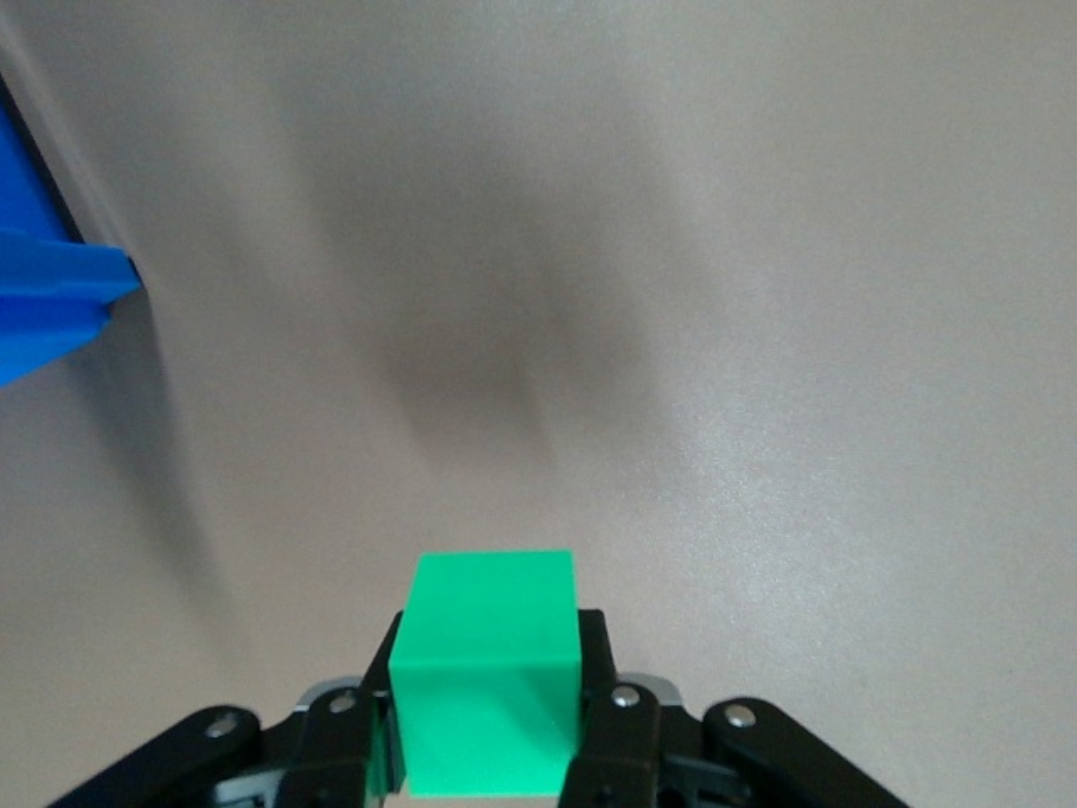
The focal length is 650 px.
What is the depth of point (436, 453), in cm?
25.7
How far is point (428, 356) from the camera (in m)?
0.251
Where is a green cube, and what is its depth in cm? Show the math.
Position in the image: (488, 694)
Opposite edges: (389, 674), (581, 674)
Size in pixels = 581 - 389 = 192 px
Real size ≈ 3.4 cm
Depth = focal length · real size / size in pixels = 650 · 3.4 / 192 = 11.5 cm
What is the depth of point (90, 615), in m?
0.288
